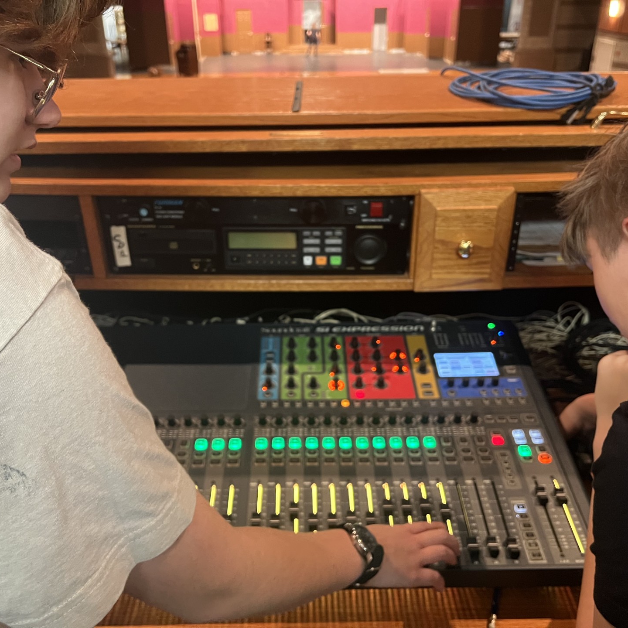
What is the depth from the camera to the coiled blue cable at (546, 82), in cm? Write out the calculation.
Opposite edges: (440, 72), (616, 85)
True size across the line of sight: about 28.8 cm
Size in pixels = sqrt((616 - 440)^2 + (85 - 72)^2) = 176 px
Focal length: about 610 px
Distance = focal length * true size / size in pixels = 610 * 28.8 / 176 = 99.8 cm
